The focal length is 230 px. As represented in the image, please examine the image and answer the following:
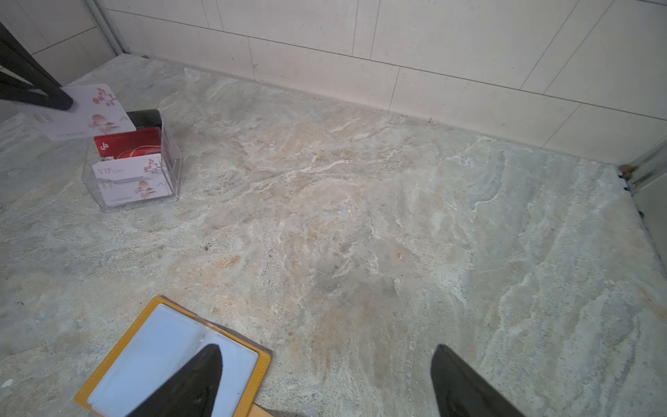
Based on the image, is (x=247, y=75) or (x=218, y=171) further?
(x=247, y=75)

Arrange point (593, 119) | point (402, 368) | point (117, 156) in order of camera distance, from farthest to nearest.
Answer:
point (593, 119)
point (117, 156)
point (402, 368)

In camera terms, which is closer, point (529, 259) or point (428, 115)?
point (529, 259)

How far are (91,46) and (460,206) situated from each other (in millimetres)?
924

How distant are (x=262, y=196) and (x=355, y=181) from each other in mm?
153

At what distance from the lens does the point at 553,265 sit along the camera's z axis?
32.1cm

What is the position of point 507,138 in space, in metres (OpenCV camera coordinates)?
(0.382, -0.166, 0.481)

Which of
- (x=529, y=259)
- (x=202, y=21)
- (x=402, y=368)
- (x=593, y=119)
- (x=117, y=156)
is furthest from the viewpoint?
(x=202, y=21)

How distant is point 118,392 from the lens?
229 millimetres

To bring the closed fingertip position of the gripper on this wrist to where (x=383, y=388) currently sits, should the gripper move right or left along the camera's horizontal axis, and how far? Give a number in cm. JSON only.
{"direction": "right", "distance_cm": 6.5}

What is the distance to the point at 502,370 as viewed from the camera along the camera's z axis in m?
0.254

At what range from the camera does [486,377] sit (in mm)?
250

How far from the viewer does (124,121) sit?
10.67 inches

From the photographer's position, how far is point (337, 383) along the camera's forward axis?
24.4 centimetres

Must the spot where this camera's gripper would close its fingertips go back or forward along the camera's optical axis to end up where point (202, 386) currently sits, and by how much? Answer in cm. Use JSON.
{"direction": "back", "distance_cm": 1.8}

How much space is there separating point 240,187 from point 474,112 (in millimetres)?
474

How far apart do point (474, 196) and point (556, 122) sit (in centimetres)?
23.5

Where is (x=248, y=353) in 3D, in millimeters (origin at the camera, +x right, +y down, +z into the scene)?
(-78, 127, 248)

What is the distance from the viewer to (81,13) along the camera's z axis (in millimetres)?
563

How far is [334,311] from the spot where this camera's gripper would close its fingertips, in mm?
194

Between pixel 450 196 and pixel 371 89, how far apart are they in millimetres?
280

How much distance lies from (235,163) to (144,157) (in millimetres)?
125

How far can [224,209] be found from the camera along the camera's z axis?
356mm

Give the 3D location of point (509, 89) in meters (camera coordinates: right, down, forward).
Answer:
(0.339, -0.228, 0.423)

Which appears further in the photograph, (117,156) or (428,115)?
(428,115)

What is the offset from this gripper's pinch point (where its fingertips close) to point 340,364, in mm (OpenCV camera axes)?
(21, 91, 159)

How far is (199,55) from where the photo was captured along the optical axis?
0.586 meters
